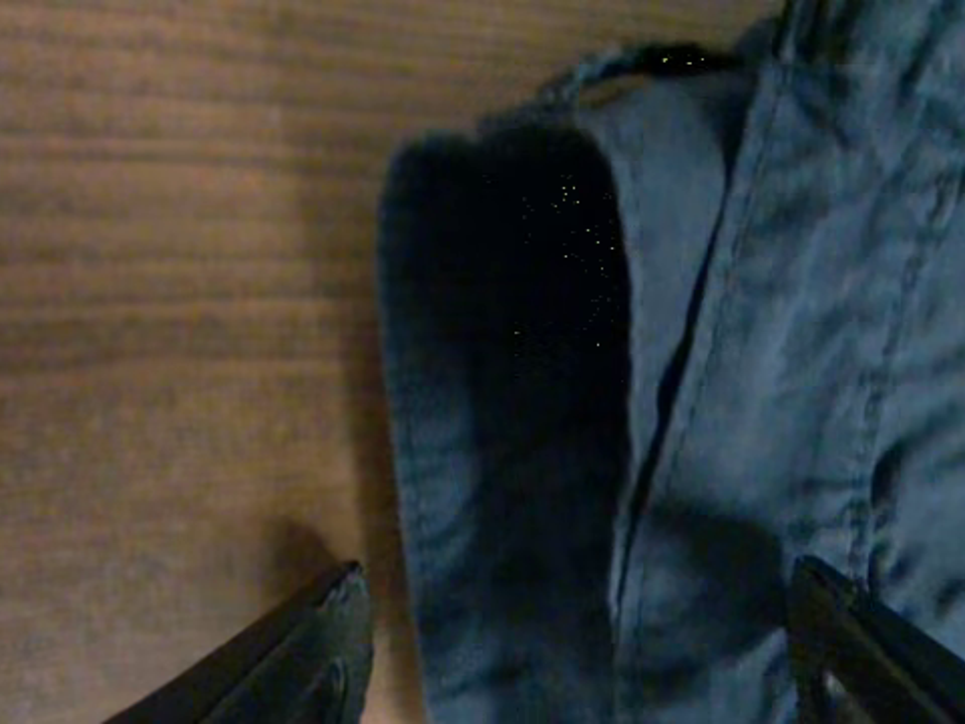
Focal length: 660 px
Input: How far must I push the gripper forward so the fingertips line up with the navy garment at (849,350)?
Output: Approx. 1.7cm
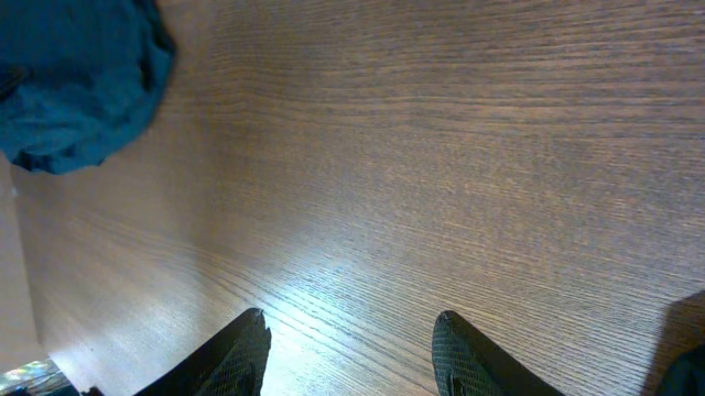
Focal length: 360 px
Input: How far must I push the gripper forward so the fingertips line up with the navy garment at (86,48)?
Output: Approx. 33.1cm
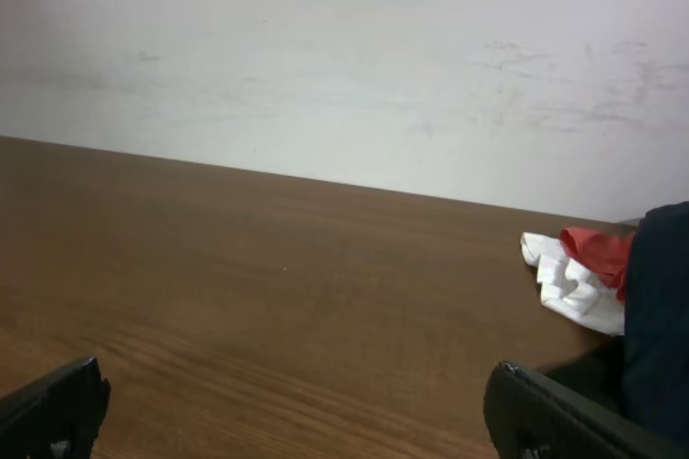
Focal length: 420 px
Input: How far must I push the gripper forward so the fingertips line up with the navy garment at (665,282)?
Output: Approx. 20.6cm
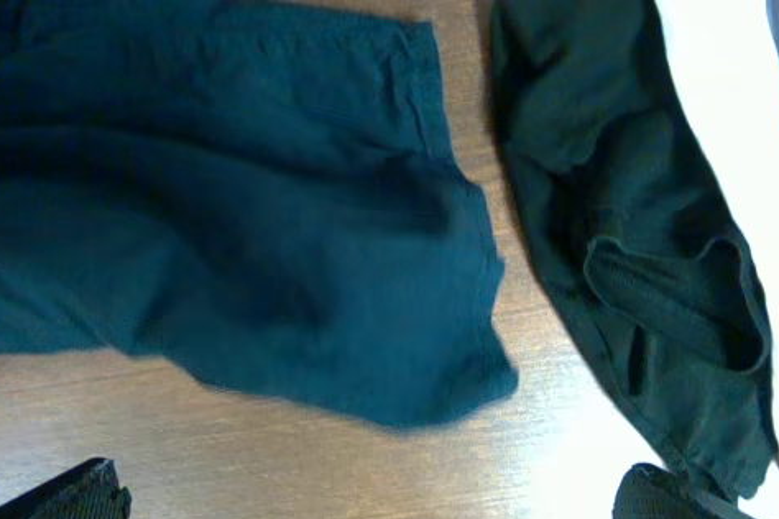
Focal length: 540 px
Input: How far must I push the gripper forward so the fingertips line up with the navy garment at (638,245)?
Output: Approx. 18.1cm
